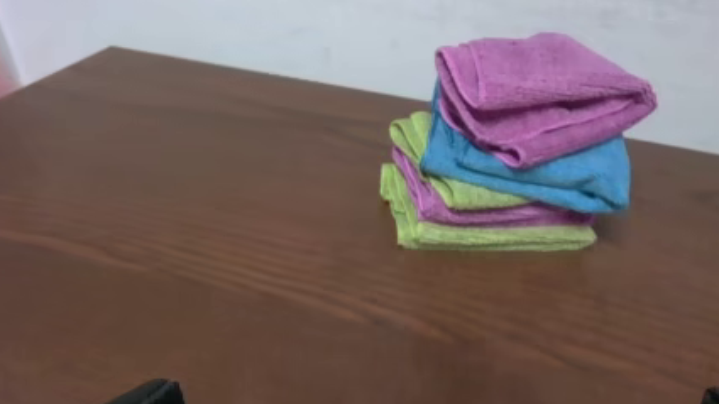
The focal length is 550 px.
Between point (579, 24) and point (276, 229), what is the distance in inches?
15.71

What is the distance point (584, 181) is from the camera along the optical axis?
375 mm

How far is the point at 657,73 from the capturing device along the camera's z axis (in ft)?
1.89

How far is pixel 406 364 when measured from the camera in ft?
1.12

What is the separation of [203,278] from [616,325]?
0.29 m

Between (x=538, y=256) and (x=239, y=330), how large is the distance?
0.23 m

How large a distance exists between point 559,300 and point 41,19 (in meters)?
0.79

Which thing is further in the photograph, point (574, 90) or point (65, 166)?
point (65, 166)

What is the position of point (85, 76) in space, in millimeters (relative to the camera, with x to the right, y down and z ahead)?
(-310, -143, 680)

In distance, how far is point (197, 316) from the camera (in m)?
0.38

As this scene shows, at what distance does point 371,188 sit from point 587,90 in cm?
20.7

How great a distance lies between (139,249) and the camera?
43.1cm

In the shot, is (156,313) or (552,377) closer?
(552,377)

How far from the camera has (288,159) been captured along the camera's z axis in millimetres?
539

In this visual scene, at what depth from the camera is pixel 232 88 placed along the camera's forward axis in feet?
2.17

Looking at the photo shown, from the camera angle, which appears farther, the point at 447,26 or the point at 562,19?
the point at 447,26

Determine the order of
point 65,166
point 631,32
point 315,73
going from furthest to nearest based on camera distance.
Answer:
point 315,73 → point 631,32 → point 65,166

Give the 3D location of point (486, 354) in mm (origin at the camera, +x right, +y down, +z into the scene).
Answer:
(82, 99, 346)

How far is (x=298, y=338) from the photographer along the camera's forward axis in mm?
359

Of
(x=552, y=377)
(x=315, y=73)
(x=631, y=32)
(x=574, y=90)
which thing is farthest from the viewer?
(x=315, y=73)

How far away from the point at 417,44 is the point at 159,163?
31.8 cm

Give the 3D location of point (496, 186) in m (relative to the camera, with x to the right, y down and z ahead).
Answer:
(0.100, -0.011, 0.391)

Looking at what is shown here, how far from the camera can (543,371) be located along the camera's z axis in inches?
13.13
